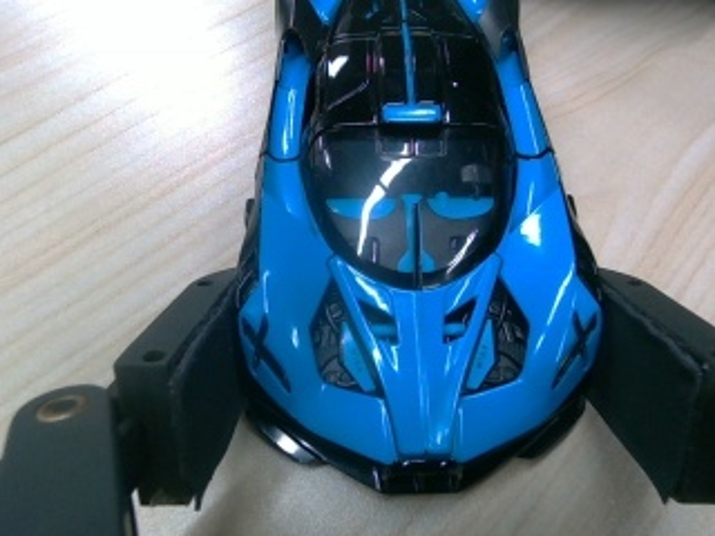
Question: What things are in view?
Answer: A blue and black toy car, two dark gripper jaws and a light wood-grain surface are in view.

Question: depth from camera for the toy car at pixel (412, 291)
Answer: around 3.1 inches

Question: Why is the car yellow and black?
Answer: The car is actually blue and black, not yellow.

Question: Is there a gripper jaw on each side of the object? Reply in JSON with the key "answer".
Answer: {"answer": "yes"}

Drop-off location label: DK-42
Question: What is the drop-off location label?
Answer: DK-42

